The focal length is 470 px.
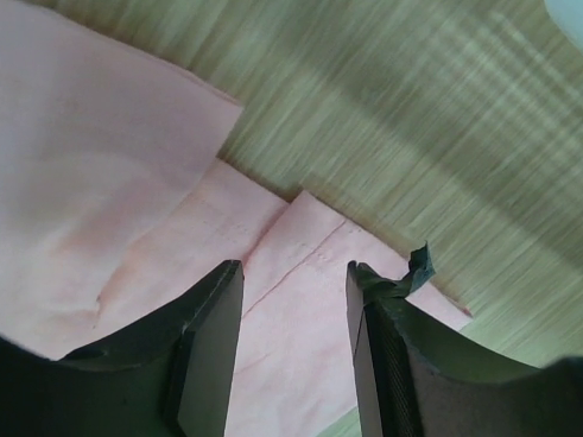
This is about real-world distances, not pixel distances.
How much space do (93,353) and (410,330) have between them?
58 mm

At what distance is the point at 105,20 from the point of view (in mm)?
137

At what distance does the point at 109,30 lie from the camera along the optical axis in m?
0.138

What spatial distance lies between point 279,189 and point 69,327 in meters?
0.108

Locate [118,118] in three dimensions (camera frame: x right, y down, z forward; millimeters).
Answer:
(-56, -33, 152)

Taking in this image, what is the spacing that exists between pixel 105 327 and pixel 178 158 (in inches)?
3.38

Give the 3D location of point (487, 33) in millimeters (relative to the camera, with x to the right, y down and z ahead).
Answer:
(64, -60, 150)

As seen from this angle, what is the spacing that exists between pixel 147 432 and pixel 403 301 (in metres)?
0.068

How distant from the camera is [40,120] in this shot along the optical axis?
150 millimetres

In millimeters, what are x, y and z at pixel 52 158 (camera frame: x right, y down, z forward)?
(-80, -20, 157)

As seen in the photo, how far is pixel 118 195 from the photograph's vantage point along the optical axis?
0.547 ft

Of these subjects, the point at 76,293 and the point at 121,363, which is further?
the point at 76,293

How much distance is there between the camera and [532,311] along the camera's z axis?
0.727ft

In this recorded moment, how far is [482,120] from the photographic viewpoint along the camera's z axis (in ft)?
0.544

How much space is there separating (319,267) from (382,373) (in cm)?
9.9

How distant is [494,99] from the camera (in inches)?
6.38

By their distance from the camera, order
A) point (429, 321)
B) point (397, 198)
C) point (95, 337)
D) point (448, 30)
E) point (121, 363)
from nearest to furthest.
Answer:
point (121, 363)
point (429, 321)
point (448, 30)
point (397, 198)
point (95, 337)

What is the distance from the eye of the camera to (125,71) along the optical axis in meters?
0.145

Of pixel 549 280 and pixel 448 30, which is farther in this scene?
pixel 549 280

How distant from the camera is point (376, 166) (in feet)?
0.563

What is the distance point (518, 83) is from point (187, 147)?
11.7cm

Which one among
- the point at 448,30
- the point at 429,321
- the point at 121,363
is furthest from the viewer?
the point at 448,30

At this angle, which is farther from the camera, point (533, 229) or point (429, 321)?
point (533, 229)
